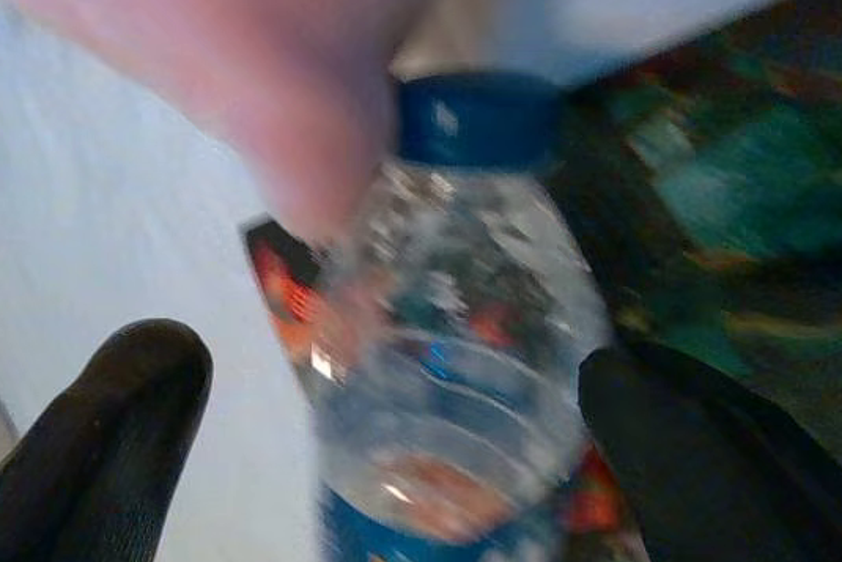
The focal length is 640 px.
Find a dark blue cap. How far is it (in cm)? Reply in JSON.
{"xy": [477, 120], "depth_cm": 9.7}
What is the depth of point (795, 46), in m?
0.094
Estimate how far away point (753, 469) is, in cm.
6.6
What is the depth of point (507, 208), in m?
0.105
